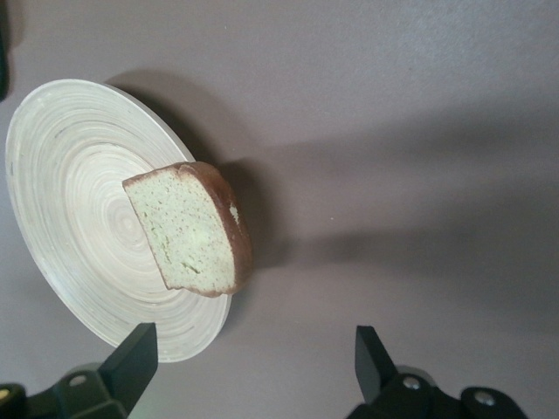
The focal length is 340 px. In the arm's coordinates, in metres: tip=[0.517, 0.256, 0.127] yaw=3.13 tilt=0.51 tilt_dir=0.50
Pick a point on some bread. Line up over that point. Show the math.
Bread: pixel (185, 205)
Going straight down, the gripper lands at: (337, 232)
Offset right in the image ≈ -0.100 m
Offset up in the image ≈ 0.029 m
Image right, in the arm's axes = (cos(yaw), sin(yaw)) = (cos(3.13), sin(3.13)) = (-1.000, 0.012)
Image up, in the arm's axes = (-sin(yaw), cos(yaw)) = (-0.012, -1.000)
Move = offset right × image right + offset up × image up = -0.100 × (-1.000, 0.012) + 0.029 × (-0.012, -1.000) = (0.100, -0.030) m
Target = tip + move = (0.517, 0.256) + (0.100, -0.030) = (0.617, 0.226) m
Distance to move = √(0.100² + (-0.030)²) = 0.104 m
Lined up before the move (within 0.02 m)? 0.104 ≥ 0.02, so no
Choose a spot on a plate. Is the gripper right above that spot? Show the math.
Plate: pixel (82, 135)
Going straight down, the gripper lands at: (337, 232)
Offset right in the image ≈ -0.258 m
Offset up in the image ≈ 0.068 m
Image right, in the arm's axes = (cos(yaw), sin(yaw)) = (cos(3.13), sin(3.13)) = (-1.000, 0.012)
Image up, in the arm's axes = (-sin(yaw), cos(yaw)) = (-0.012, -1.000)
Move = offset right × image right + offset up × image up = -0.258 × (-1.000, 0.012) + 0.068 × (-0.012, -1.000) = (0.257, -0.071) m
Target = tip + move = (0.517, 0.256) + (0.257, -0.071) = (0.774, 0.185) m
Distance to move = √(0.257² + (-0.071)²) = 0.267 m
Lined up (within 0.02 m)? 0.267 ≥ 0.02, so no
